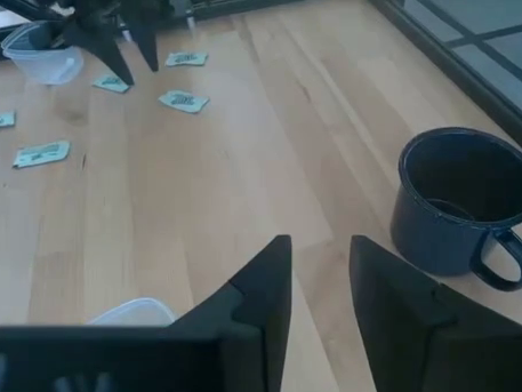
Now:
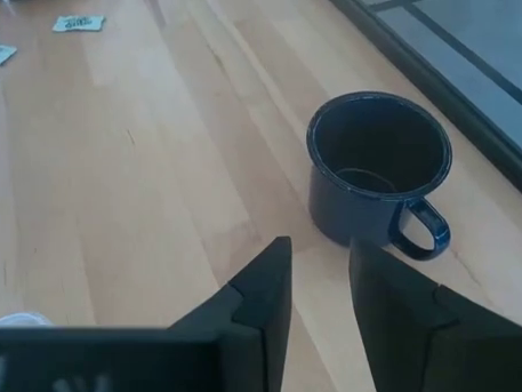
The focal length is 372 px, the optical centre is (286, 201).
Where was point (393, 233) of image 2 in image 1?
[475, 262]
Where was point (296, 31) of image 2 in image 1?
[379, 69]
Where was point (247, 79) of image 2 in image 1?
[333, 111]
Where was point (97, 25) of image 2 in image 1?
[201, 61]
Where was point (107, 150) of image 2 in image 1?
[209, 168]
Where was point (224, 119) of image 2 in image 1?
[311, 146]
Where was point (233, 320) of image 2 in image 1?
on the gripper
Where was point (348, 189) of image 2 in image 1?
[438, 215]
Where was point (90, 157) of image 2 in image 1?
[194, 173]
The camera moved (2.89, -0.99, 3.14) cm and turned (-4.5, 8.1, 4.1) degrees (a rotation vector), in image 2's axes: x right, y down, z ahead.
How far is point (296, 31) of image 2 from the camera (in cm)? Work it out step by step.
Match in image 1: (379, 69)
Lens distortion: small
Without the rotation = (379, 69) rotated by (4.5, -8.1, -4.1) degrees = (316, 34)
Shift in x = 316 - 296 = 20 px
Pixels from centre = 316 - 286 = 30 px
Depth = (focal length × move right - pixels from centre × move ahead) / shift = (372 × 2.89 - 30 × 3.14) / 20 = (1075.08 - 94.2) / 20 = 980.88 / 20 = 49.0 cm
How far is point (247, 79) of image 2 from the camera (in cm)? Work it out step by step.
Match in image 1: (333, 111)
Lens distortion: small
Without the rotation = (333, 111) rotated by (4.5, -8.1, -4.1) degrees = (273, 79)
Shift in x = 273 - 247 = 26 px
Pixels from centre = 273 - 286 = -13 px
Depth = (focal length × move right - pixels from centre × move ahead) / shift = (372 × 2.89 - (-13) × 3.14) / 26 = (1075.08 - (-40.82)) / 26 = 1115.9 / 26 = 42.9 cm
